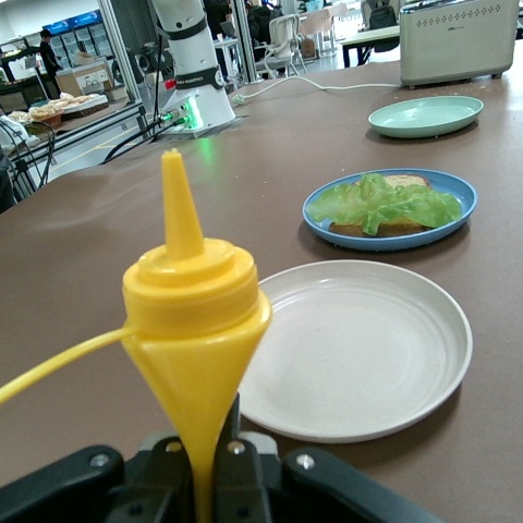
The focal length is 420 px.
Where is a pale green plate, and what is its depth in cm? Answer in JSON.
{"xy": [435, 114], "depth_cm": 80.4}
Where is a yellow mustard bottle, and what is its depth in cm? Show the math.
Position in the image: (197, 307)
Edge pixels: (128, 319), (251, 355)
Apparent size = √((251 − 128)² + (355 − 319)²) = 128 px
Real size ≈ 3.5 cm
Depth = focal length × real size ÷ apparent size = 420 × 3.5 ÷ 128 = 11.5 cm
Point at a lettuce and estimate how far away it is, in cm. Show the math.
Position in the image: (369, 202)
Edge pixels: (322, 192), (449, 222)
Apparent size = √((449 − 322)² + (222 − 192)²) = 130 px
Real size ≈ 14.4 cm
Depth = focal length × real size ÷ apparent size = 420 × 14.4 ÷ 130 = 46.5 cm
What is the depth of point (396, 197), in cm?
48.1
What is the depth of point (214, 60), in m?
1.075
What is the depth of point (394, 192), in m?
0.495
